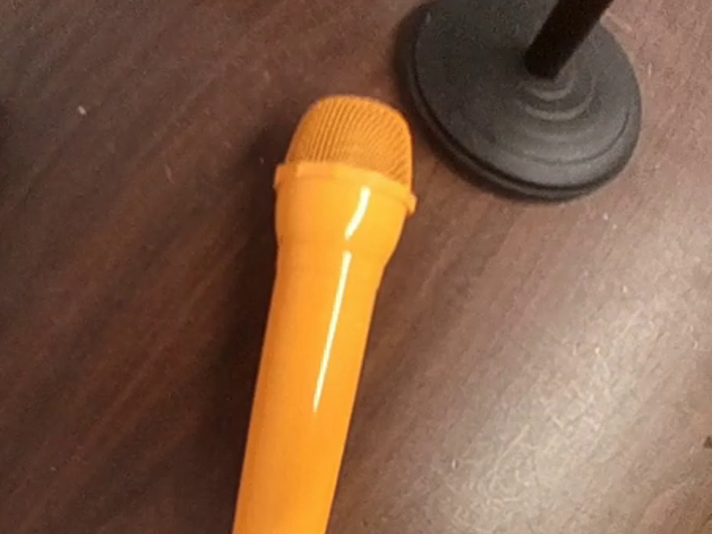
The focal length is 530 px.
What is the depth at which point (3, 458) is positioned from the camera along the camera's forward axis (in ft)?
0.608

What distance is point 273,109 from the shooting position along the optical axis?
0.220 meters

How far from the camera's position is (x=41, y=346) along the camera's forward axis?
0.196m

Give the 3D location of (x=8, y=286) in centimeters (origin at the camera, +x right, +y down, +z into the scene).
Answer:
(-15.2, 0.5, 20.0)

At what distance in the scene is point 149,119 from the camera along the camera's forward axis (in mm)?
217

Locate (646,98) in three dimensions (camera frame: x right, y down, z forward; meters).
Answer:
(0.146, -0.088, 0.235)

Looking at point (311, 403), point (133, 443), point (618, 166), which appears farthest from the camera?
point (618, 166)

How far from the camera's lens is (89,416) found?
0.192 metres

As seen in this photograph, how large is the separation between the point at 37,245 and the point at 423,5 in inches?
8.21

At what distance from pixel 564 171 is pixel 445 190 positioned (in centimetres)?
5.1

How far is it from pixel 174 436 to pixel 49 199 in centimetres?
11.8

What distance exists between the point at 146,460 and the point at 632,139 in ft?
0.816

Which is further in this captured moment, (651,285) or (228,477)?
(651,285)

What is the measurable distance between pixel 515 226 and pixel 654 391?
0.097 meters

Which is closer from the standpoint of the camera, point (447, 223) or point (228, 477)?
point (228, 477)

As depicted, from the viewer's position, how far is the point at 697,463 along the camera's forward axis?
203mm

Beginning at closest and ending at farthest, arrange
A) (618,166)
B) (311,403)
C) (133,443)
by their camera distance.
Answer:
(311,403)
(133,443)
(618,166)

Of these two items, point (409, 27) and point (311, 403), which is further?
point (409, 27)

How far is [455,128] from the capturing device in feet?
0.681

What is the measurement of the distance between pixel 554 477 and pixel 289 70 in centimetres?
20.7

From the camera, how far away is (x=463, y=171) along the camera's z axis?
0.220 metres

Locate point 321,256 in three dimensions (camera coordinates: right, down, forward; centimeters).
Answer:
(-1.1, -0.3, 16.6)

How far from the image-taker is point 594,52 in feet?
0.714
